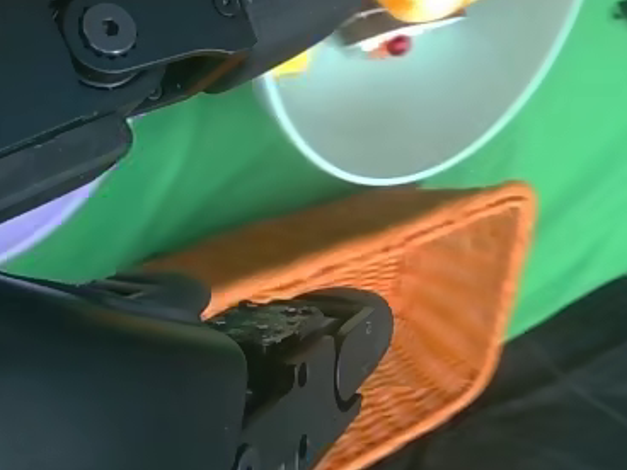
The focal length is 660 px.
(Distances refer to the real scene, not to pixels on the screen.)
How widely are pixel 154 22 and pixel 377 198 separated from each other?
0.366 meters

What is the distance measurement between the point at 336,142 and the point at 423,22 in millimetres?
79

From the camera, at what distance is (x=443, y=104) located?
0.369 metres

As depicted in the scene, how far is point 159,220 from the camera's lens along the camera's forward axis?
0.364 meters

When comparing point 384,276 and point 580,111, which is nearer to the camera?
point 384,276

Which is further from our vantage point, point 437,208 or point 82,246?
point 437,208

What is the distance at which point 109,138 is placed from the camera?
0.261ft

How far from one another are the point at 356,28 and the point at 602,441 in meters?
0.935

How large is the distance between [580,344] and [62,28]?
1.254m

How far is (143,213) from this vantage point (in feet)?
1.166

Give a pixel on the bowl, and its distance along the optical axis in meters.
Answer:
(542, 12), 0.353 meters

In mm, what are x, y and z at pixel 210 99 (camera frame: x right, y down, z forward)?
(-55, -73, 349)

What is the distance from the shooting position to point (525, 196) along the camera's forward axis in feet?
1.396

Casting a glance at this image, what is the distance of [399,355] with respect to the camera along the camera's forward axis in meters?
0.526

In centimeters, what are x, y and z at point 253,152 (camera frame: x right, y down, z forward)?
(-3.6, -4.8, 38.5)

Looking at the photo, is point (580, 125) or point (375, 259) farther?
point (580, 125)

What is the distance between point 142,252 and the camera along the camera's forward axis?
0.367 m

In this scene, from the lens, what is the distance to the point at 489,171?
0.534 metres
